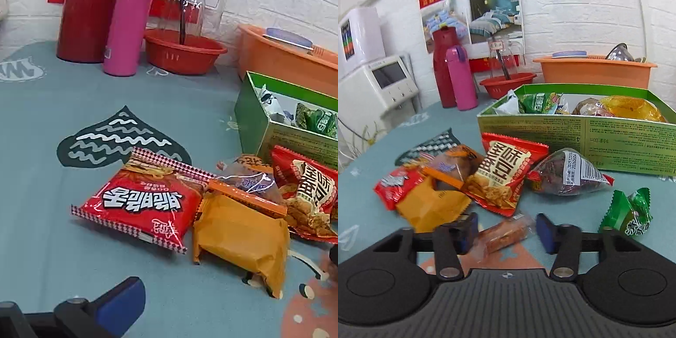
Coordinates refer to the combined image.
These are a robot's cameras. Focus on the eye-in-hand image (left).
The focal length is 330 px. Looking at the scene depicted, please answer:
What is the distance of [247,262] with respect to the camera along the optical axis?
223mm

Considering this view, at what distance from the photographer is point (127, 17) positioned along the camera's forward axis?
0.506 m

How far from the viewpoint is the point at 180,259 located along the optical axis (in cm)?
24.3

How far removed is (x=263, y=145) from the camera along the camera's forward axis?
32.7 cm

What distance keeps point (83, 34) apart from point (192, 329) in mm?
559

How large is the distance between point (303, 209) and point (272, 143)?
8.4cm

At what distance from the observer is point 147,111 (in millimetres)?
455

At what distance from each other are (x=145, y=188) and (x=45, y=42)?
613 millimetres

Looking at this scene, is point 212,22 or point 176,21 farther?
point 212,22

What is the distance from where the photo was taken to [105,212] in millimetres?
242

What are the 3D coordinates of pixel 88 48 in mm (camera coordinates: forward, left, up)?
(593, 165, 233)

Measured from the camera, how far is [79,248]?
23.7cm

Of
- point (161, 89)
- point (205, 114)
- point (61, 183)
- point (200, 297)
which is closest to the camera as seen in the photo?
point (200, 297)

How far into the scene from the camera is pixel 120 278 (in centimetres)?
22.1

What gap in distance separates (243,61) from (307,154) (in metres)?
0.389

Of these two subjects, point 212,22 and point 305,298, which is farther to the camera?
point 212,22

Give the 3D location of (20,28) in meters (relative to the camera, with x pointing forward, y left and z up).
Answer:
(0.683, 0.379, 0.340)
